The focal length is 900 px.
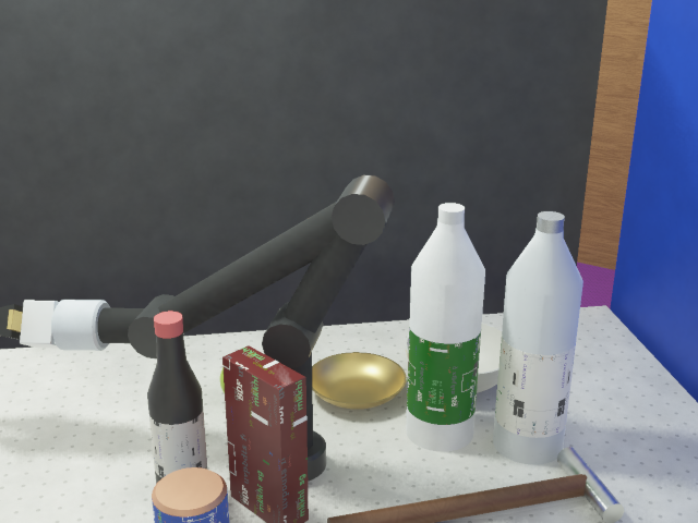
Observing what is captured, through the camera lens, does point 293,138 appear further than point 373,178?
Yes

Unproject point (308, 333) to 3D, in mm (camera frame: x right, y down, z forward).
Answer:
(-45, 80, 995)

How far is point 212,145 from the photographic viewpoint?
144.8cm

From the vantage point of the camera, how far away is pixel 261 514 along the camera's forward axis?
39.72 inches

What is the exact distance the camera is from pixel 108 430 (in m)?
1.168

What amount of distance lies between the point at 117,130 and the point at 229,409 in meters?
0.607

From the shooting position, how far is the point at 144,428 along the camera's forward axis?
1173mm

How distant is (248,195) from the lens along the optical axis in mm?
1492

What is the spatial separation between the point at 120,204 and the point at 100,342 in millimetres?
430

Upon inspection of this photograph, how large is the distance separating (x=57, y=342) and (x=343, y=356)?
0.407m

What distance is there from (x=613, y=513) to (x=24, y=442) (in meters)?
0.723

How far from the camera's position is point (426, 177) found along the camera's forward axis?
60.22 inches

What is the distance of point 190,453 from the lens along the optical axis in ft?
3.288

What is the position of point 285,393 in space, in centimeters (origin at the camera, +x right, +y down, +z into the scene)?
(-6.5, 13.5, 91.9)

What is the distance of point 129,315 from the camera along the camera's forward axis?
1074 millimetres

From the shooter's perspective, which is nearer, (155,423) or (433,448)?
(155,423)

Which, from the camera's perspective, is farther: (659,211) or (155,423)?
(659,211)

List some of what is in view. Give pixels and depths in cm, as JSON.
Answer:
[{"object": "hammer", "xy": [504, 498], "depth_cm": 101.4}, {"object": "bottle", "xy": [175, 402], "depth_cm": 97.1}, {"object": "box", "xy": [266, 436], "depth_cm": 95.3}]
